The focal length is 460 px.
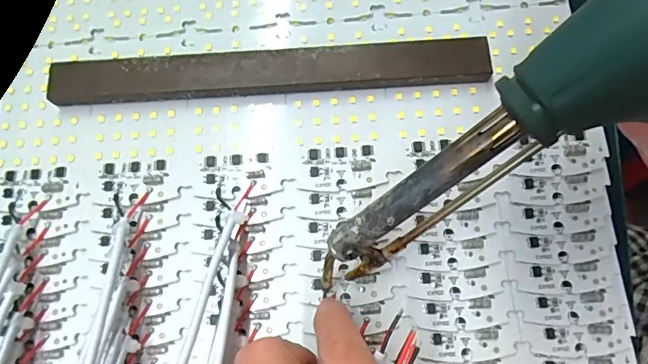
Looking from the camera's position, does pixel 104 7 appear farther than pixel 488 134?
Yes

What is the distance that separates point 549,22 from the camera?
0.771 ft

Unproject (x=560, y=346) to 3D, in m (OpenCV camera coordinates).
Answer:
(0.106, 0.073, 0.207)

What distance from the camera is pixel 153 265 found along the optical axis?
0.22 meters

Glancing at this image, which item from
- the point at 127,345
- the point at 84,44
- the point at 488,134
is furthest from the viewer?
the point at 84,44

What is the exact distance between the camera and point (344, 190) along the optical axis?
8.66 inches

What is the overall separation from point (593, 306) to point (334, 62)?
164mm

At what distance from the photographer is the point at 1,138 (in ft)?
0.77

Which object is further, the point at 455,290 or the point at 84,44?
the point at 84,44

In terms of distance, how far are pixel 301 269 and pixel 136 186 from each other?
89 millimetres

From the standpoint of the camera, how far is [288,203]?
22.1 centimetres

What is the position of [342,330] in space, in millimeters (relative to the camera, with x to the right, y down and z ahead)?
(7, 56, 173)

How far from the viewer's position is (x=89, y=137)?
23.3 cm

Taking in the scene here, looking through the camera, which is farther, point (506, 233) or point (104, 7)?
point (104, 7)

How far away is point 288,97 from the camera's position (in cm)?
23.2

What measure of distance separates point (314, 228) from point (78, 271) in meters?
0.12

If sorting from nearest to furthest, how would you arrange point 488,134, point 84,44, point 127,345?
1. point 488,134
2. point 127,345
3. point 84,44

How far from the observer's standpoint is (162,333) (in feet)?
0.71

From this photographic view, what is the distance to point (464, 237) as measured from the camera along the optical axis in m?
0.22

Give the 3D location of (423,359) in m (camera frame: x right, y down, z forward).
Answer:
(0.045, 0.080, 0.209)

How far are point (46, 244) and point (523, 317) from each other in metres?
0.23

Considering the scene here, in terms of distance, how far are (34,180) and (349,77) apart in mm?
162

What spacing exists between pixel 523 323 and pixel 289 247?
112 mm
